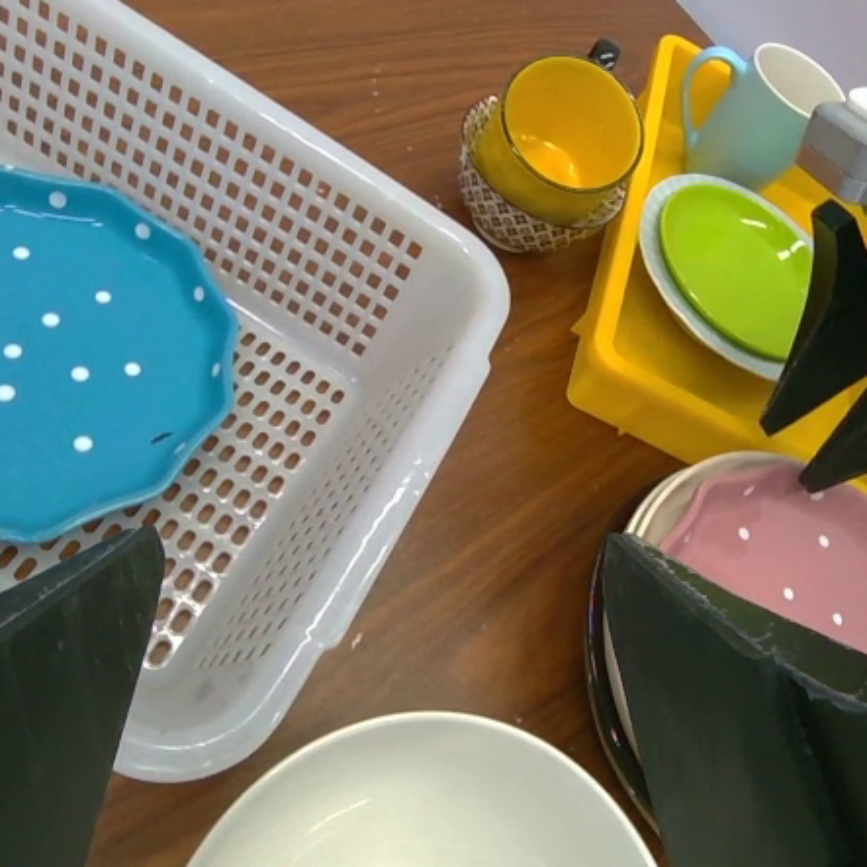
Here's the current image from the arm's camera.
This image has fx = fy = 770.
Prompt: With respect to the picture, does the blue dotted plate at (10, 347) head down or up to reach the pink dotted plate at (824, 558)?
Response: Down.

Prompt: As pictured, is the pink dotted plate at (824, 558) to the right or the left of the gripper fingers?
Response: Right.

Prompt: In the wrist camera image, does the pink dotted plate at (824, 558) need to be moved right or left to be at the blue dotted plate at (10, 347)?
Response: Left.

